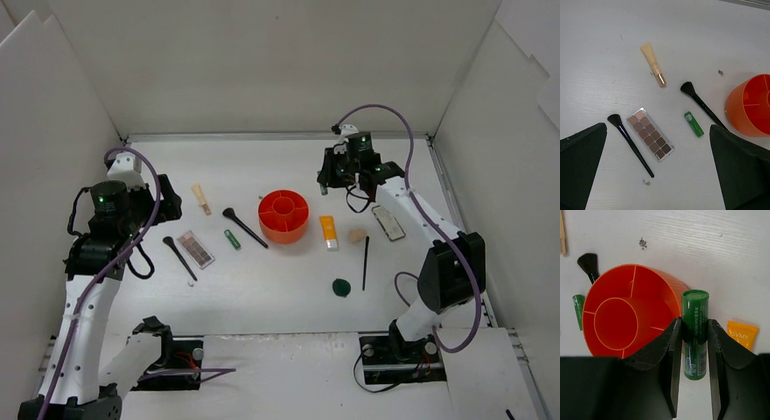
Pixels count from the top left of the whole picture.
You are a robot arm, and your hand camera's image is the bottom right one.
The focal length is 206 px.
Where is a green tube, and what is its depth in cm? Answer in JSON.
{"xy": [695, 306], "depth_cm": 12.9}
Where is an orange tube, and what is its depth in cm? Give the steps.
Position in the image: (741, 334)
Opposite edges: (727, 329), (755, 339)
Apparent size = √((755 − 727)² + (339 − 329)²) = 30 px
True size ≈ 4.2 cm
Depth = focal length × true size / apparent size = 206 × 4.2 / 30 = 28.8 cm
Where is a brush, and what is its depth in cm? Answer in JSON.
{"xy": [588, 265], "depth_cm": 38.0}
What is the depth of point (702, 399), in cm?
32.8
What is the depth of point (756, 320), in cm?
30.6
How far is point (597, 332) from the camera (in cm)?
24.6
